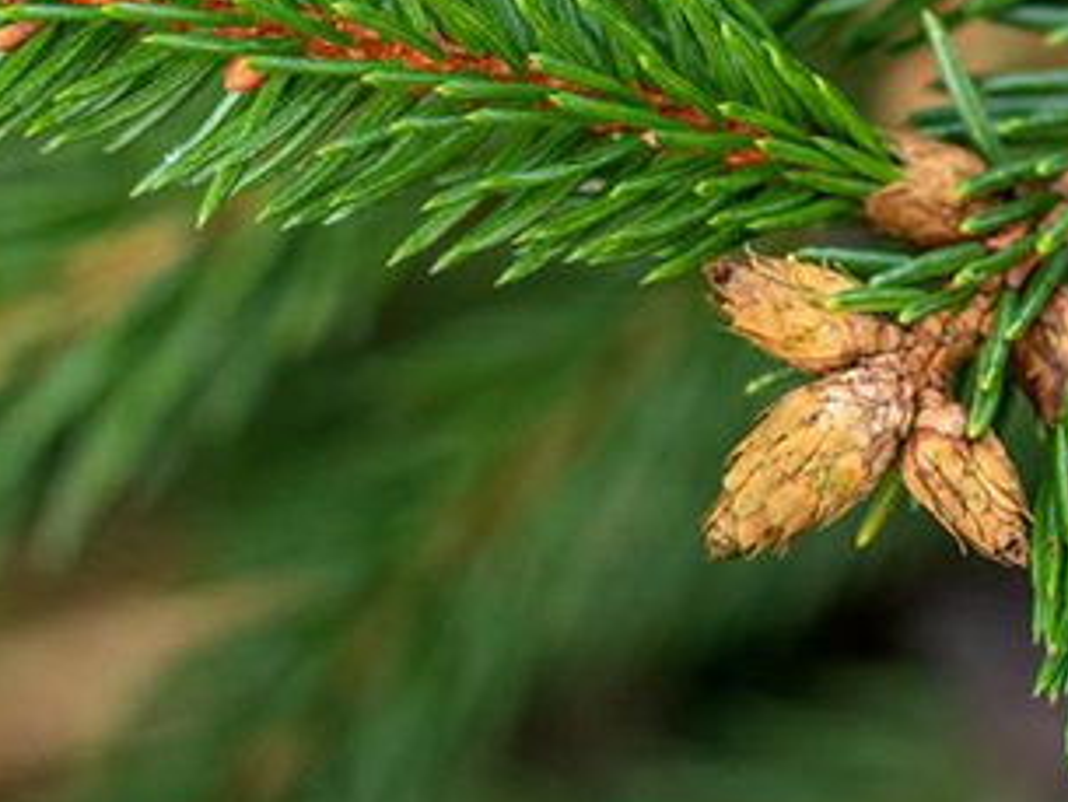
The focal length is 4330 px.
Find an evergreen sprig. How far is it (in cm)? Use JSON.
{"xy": [369, 50], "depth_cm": 29.5}
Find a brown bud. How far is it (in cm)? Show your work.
Position in the image: (810, 460)
Edges: (709, 551), (905, 376)
Apparent span = sqrt((905 - 709)^2 + (551 - 376)^2) = 263 px
Real span ≈ 1.8 cm
Depth = focal length * real span / apparent span = 4330 * 1.8 / 263 = 29.6 cm
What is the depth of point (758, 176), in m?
0.30
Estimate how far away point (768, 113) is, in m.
0.30
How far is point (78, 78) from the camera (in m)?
0.29
